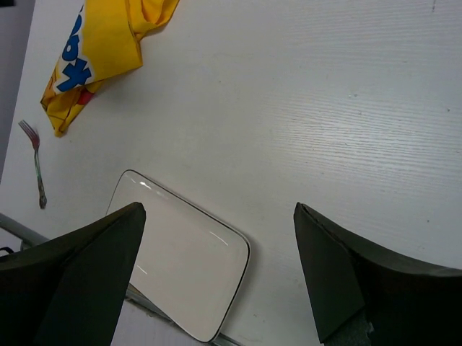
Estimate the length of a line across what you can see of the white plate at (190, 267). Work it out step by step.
Real span: about 15.6 cm
Edges: (144, 295), (197, 208)
Span in pixels = sqrt((197 - 144)^2 + (295 - 208)^2) = 102 px
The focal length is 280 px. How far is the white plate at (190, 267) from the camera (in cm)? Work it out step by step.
Depth = focal length * real span / span in pixels = 280 * 15.6 / 102 = 42.8 cm
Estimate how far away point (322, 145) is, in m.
0.34
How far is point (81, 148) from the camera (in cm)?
55.5
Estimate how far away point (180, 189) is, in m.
0.43
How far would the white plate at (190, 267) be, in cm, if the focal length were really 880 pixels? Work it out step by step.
Depth = focal length * real span / span in pixels = 880 * 15.6 / 102 = 134.6 cm
